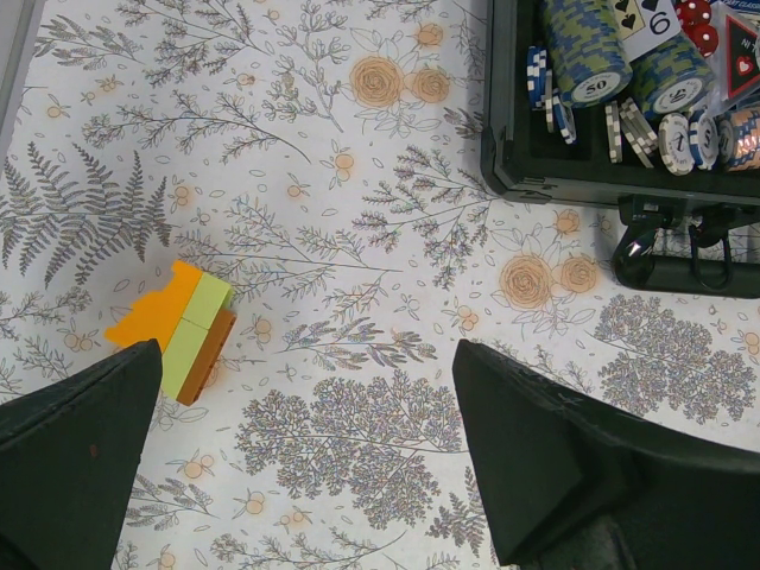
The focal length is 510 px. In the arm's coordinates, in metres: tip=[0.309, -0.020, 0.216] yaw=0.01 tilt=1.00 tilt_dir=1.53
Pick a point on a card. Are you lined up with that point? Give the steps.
Card: pixel (650, 23)
Spot straight below the gripper: (291, 353)
Gap right in the image ≈ 0.213 m
Gap up in the image ≈ 0.199 m
Image right, in the arm's axes = (cos(yaw), sin(yaw)) = (cos(0.01), sin(0.01)) = (1.000, 0.010)
Image up, in the arm's axes = (-sin(yaw), cos(yaw)) = (-0.010, 1.000)
Move = gap right × image right + gap up × image up = 0.213 × (1.000, 0.010) + 0.199 × (-0.010, 1.000) = (0.211, 0.201) m
New position = tip + move = (0.309, -0.020) + (0.211, 0.201) = (0.520, 0.181) m
Length of the move = √(0.211² + 0.201²) = 0.291 m
Lined up (within 0.02 m)? 0.291 ≥ 0.02, so no
